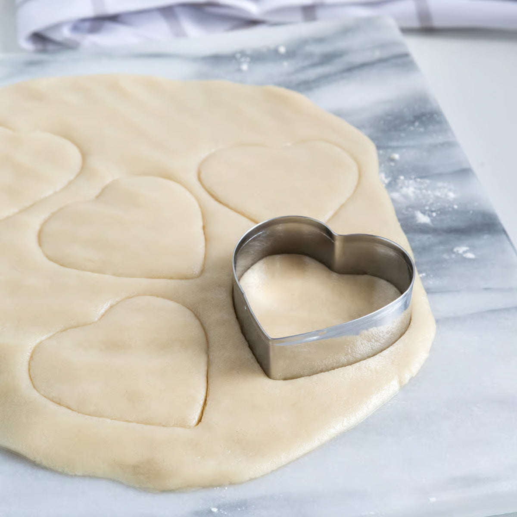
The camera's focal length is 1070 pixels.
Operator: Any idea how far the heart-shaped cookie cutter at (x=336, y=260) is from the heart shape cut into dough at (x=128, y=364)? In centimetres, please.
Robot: 9.9 cm.
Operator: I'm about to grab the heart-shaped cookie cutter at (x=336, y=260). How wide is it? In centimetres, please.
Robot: 7.0 cm.
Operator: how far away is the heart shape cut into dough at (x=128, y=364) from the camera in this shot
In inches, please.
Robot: 16.5 in.
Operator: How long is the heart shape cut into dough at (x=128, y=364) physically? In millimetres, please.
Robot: 69 mm.
